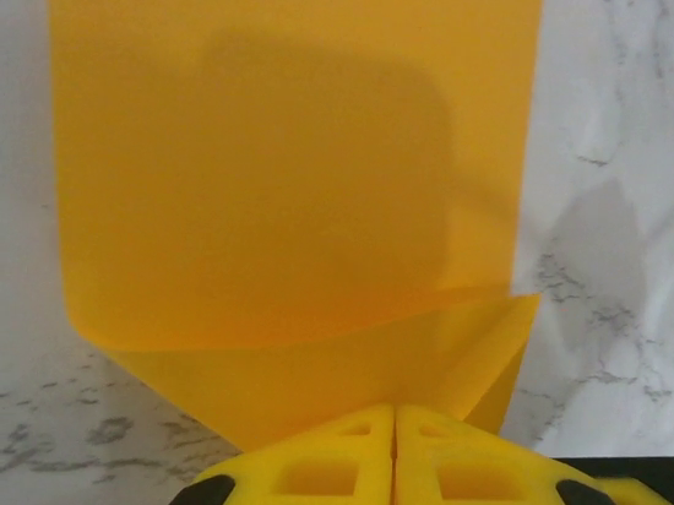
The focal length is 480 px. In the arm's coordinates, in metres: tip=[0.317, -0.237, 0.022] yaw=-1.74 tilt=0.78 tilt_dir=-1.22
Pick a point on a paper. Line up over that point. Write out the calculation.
Paper: pixel (294, 172)
Spot straight below the gripper: (364, 411)
Offset right in the image ≈ -0.016 m
Offset up in the image ≈ 0.050 m
Image right, in the arm's axes = (cos(yaw), sin(yaw)) = (cos(-1.74), sin(-1.74)) = (-0.168, -0.986)
Image up, in the arm's axes = (-sin(yaw), cos(yaw)) = (0.986, -0.168)
Move = offset right × image right + offset up × image up = -0.016 × (-0.168, -0.986) + 0.050 × (0.986, -0.168) = (0.052, 0.007) m
Goal = tip + move = (0.317, -0.237) + (0.052, 0.007) = (0.369, -0.230) m
Distance to move = √(0.052² + 0.007²) = 0.052 m
Lined up before moving (within 0.02 m)? 0.052 ≥ 0.02, so no
